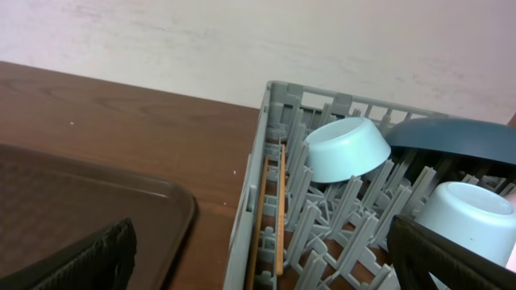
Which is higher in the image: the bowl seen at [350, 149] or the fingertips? The bowl seen at [350, 149] is higher in the image.
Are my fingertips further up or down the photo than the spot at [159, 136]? The fingertips are further down in the photo.
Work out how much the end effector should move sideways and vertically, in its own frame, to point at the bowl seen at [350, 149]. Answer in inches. Go 4.4in to the right and 2.5in down.
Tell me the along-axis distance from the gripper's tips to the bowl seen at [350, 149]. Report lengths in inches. 8.3in in the pointing direction.
